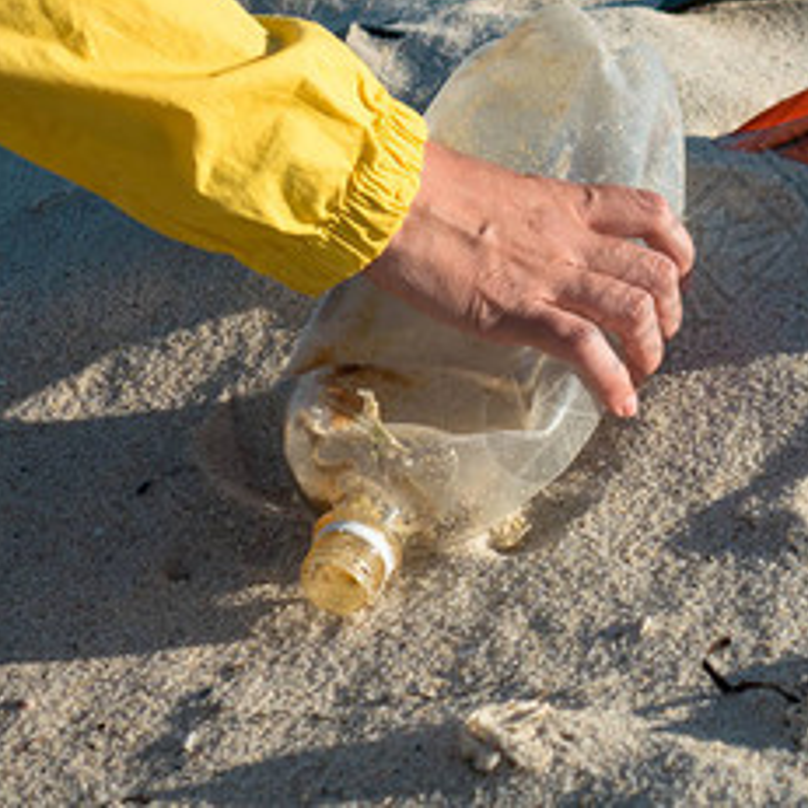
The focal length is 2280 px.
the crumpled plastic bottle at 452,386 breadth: 12.4 cm
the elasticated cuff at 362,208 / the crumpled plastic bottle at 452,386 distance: 14.7 cm
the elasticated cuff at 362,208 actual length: 8.5 cm
